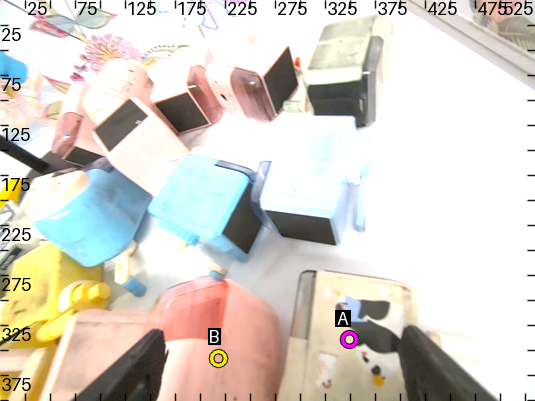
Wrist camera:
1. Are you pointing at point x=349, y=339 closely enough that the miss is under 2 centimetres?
No
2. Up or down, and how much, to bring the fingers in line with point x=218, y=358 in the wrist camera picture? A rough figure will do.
Down: 2 centimetres
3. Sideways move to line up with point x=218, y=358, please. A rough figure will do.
Left: 3 centimetres
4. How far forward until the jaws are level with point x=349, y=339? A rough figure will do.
Around 2 centimetres
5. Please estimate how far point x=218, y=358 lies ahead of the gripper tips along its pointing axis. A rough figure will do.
Around 1 centimetre
